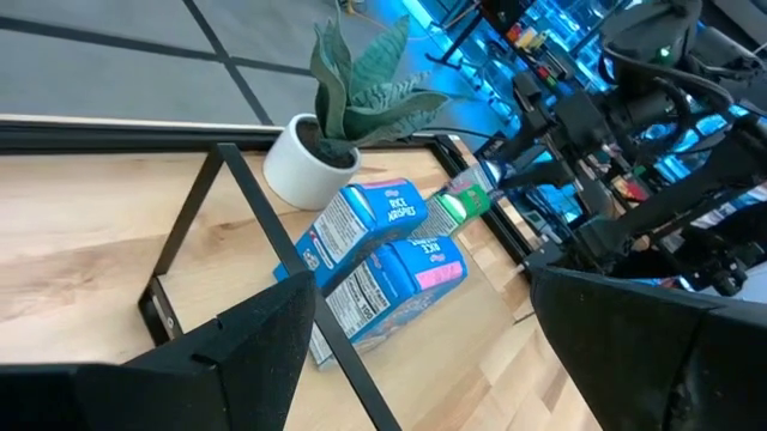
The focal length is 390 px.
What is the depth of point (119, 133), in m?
0.36
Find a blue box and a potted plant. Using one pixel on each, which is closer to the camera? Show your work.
Blue box: at (374, 213), depth ≈ 26.7 cm
Potted plant: at (363, 93), depth ≈ 42.6 cm
Compare the depths: 26.7 < 42.6
Closer to the camera: blue box
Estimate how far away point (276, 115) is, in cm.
211.1
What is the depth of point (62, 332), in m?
0.26
